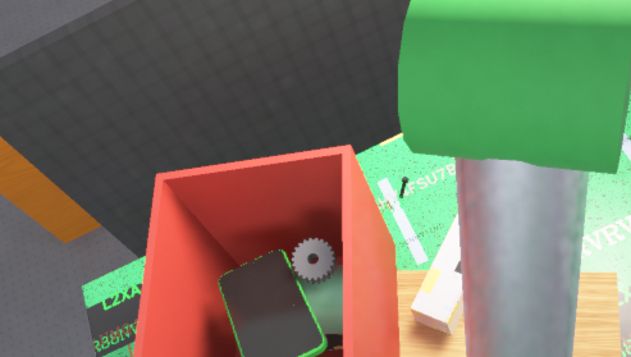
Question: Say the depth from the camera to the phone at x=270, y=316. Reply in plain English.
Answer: It's roughly 0.723 m from the lens.

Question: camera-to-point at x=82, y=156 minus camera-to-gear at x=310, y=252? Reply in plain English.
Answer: The point at x=82, y=156 is 0.342 m farther back.

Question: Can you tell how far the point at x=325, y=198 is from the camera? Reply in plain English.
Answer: The camera is 0.798 m from the point at x=325, y=198.

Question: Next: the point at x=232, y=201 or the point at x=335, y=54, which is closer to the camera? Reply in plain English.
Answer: Pretty sure it's the point at x=232, y=201.

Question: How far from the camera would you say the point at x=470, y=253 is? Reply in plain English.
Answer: Approximately 0.446 m.

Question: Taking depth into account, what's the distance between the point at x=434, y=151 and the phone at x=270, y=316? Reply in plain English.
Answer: Roughly 0.372 m in a straight line.

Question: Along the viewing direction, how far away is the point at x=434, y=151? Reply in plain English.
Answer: Depth: 0.395 m.

